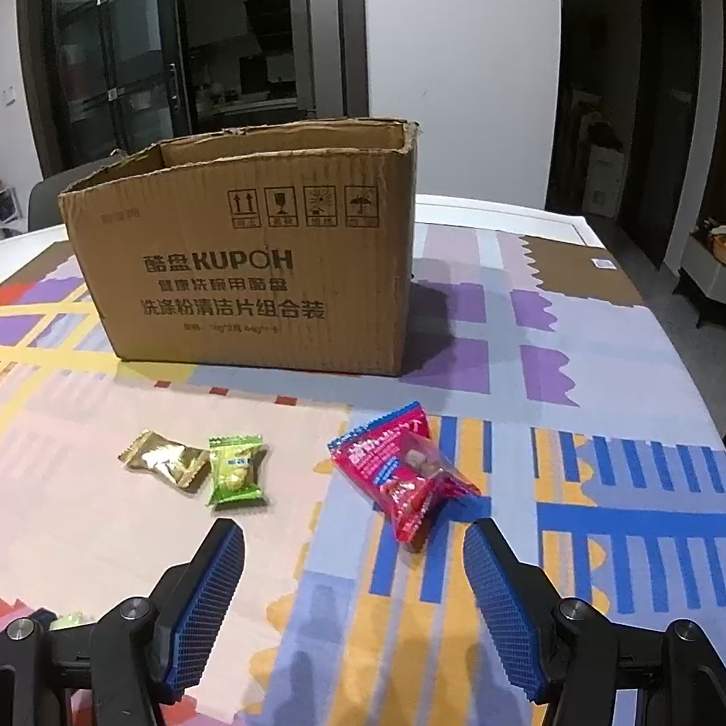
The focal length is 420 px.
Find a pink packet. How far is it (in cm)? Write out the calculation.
Position in the image: (391, 457)
Opposite edges: (366, 494), (436, 447)
Size in pixels = √((436 − 366)² + (494 − 447)²) = 84 px
Actual size ≈ 4.2 cm
Distance = focal length × actual size / size in pixels = 420 × 4.2 / 84 = 21.0 cm
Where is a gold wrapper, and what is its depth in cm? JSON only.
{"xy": [178, 463], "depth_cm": 22.7}
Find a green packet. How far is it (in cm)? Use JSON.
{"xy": [231, 454], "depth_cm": 22.8}
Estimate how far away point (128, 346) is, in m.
0.298
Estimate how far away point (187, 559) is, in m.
0.192
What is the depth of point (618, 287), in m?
0.382
